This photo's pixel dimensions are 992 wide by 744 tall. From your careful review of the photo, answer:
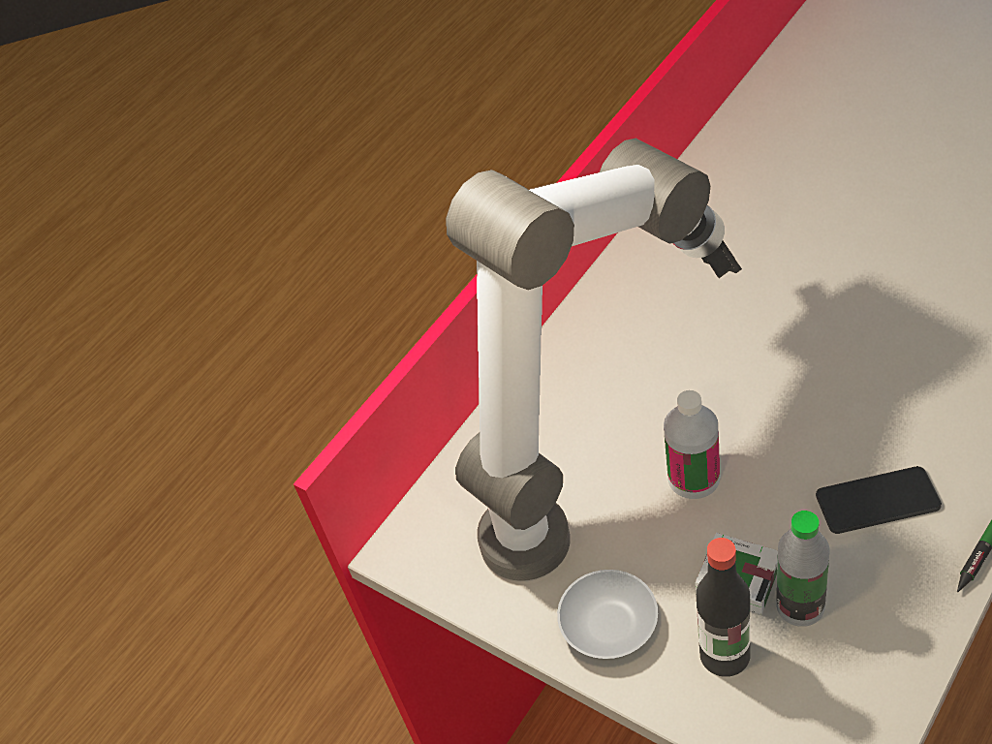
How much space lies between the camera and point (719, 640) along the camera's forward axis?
56.58 inches

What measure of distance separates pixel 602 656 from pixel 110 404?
6.476 feet

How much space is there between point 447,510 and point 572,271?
0.44 meters

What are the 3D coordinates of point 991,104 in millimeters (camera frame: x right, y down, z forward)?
(817, -442, 2087)

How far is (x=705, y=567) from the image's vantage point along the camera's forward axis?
5.143ft

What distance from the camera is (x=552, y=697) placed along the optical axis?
2446mm

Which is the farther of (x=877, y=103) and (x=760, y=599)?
(x=877, y=103)

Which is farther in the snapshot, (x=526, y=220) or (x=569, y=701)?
(x=569, y=701)

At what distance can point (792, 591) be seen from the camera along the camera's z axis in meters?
1.47

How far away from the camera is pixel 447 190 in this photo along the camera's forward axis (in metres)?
3.48

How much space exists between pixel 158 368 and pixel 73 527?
1.584 ft

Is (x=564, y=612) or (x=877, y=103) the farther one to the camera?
(x=877, y=103)

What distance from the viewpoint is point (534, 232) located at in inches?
49.63

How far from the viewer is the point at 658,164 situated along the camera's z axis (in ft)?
4.74

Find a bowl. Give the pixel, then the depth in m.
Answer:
(607, 613), 1.575 m

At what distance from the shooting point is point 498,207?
1.27 m

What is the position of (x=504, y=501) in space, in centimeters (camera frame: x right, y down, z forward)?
(1.0, 15.4, 150.4)

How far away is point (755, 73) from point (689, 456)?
921 millimetres
